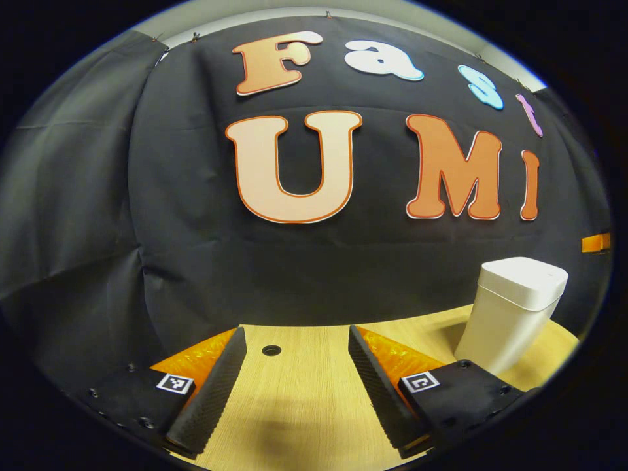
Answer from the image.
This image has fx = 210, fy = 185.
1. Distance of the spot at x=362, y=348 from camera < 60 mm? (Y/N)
N.
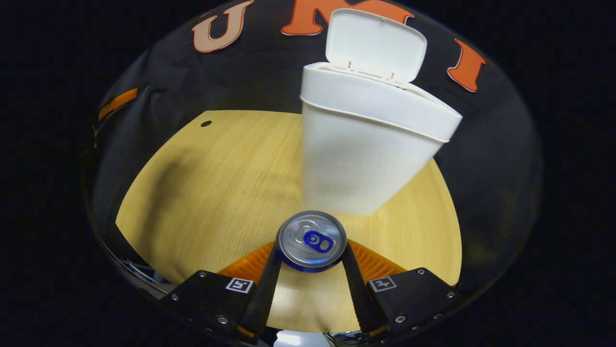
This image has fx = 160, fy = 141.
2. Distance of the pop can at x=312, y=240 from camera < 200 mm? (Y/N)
Y.
